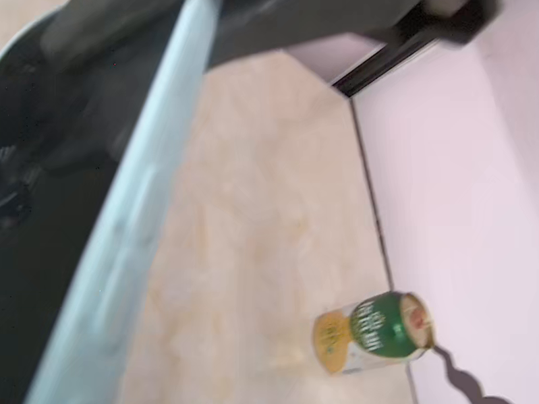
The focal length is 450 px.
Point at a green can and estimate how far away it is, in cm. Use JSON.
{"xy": [376, 332], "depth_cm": 45.1}
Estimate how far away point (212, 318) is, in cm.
43.3
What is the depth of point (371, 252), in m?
0.684
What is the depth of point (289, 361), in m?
0.477
